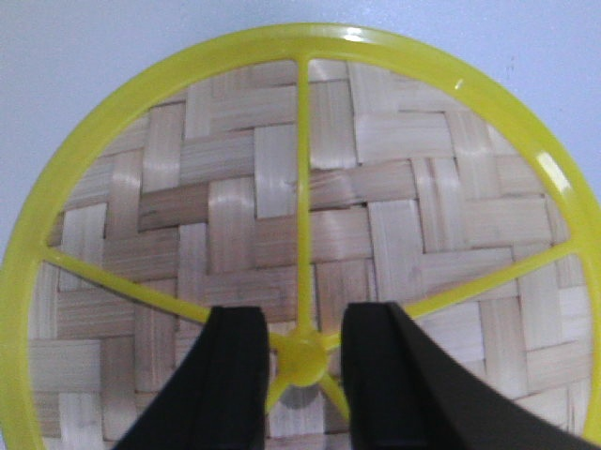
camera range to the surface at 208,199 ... 14.9 cm
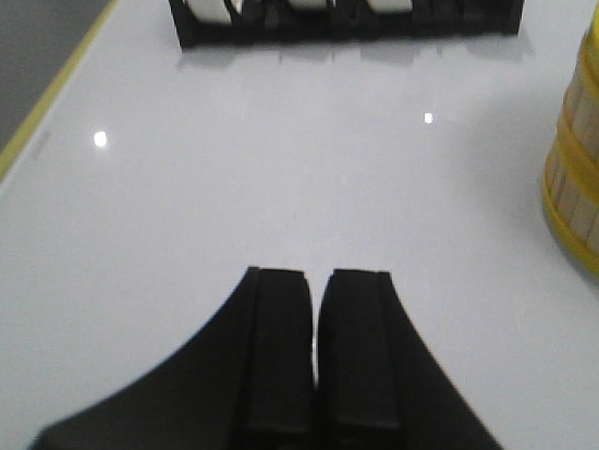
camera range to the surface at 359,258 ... 40.8 cm
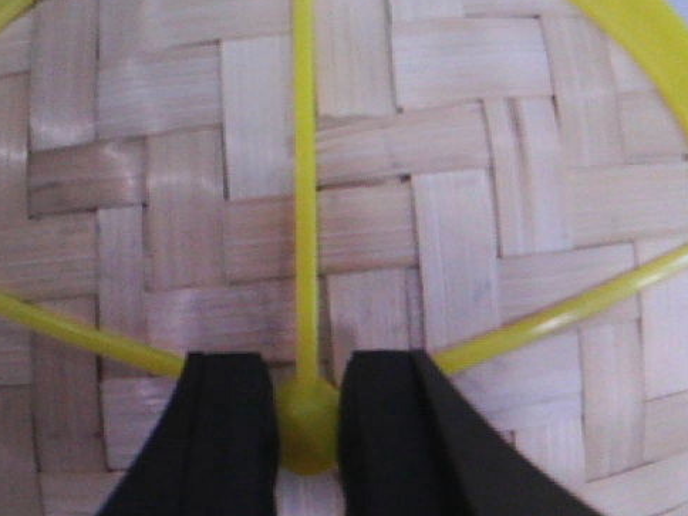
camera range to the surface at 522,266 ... 14.2 cm
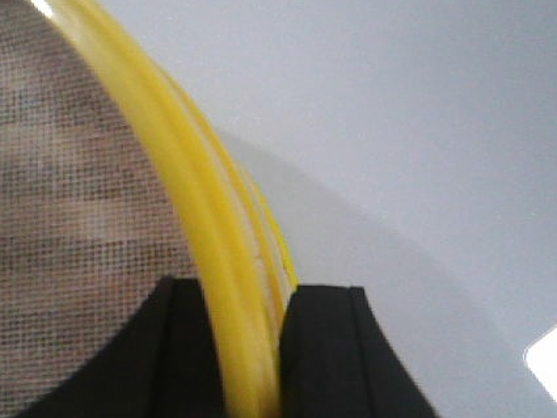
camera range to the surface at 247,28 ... 24.2 cm
